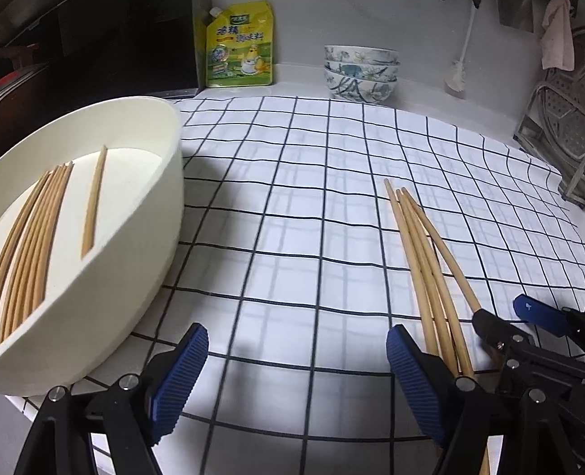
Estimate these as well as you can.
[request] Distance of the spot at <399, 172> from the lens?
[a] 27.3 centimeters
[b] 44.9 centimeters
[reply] a
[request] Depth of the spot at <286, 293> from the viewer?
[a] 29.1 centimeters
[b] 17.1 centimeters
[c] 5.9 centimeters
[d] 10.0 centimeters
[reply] b
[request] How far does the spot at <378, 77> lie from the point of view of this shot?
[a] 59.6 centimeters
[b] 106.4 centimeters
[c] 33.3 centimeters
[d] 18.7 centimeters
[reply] c
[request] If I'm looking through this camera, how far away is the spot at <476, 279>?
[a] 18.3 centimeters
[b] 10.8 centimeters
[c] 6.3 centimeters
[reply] a
